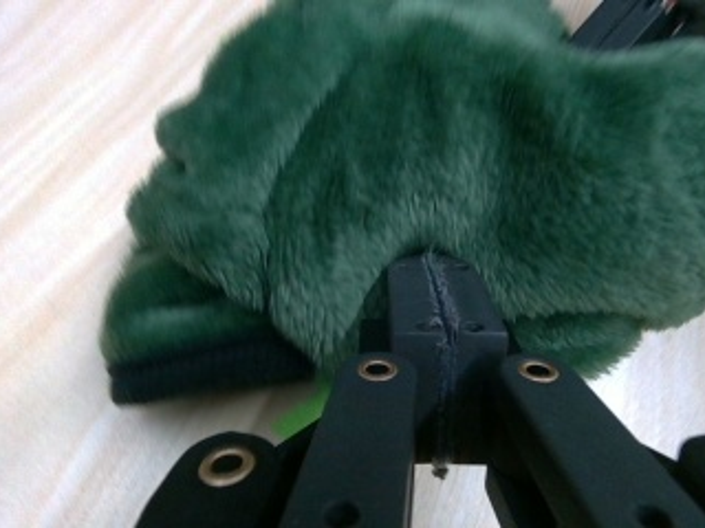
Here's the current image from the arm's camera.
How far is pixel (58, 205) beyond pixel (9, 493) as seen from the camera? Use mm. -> 39 mm
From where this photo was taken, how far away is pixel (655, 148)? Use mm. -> 76 mm
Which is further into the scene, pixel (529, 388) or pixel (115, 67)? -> pixel (115, 67)
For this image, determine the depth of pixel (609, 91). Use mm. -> 79 mm
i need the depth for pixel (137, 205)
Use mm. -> 108 mm
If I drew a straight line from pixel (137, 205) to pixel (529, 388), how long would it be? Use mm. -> 88 mm
